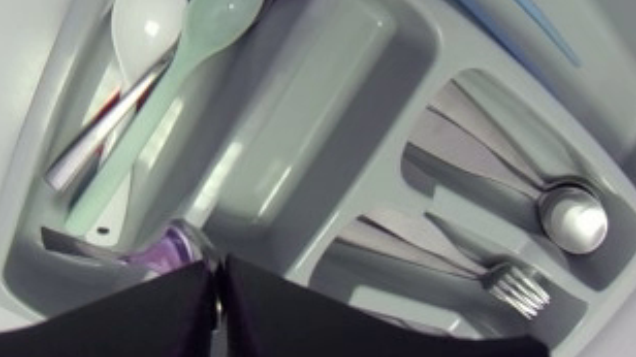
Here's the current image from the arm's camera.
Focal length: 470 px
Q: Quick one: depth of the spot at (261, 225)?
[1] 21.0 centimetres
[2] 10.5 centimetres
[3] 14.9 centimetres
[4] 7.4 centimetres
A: [1]
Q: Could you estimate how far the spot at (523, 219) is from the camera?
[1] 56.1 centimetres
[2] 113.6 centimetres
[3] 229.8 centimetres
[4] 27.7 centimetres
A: [4]
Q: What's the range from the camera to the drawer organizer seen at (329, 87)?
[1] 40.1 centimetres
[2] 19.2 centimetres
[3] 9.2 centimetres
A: [2]
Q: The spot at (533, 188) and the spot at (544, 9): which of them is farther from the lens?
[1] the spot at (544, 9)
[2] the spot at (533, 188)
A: [2]
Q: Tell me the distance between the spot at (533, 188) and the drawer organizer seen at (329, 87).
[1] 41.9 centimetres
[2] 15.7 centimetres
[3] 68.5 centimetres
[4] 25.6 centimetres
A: [2]
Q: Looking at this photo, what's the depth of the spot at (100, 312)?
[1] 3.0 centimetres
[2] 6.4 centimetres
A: [2]
